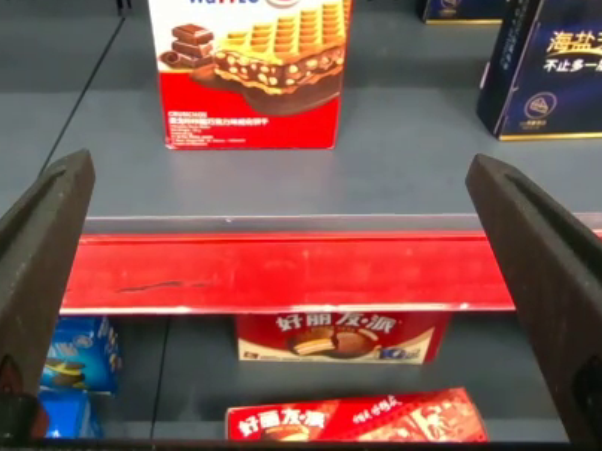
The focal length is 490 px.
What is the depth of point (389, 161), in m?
0.267
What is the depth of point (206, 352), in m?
0.613
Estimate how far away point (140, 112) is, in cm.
31.3
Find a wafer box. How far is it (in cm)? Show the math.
Position in the image: (252, 26)
Opposite edges: (152, 32), (349, 32)
Apparent span = 349 − 152 = 197 px
Real span ≈ 9.6 cm
Depth = focal length × real span ÷ apparent span = 490 × 9.6 ÷ 197 = 23.9 cm
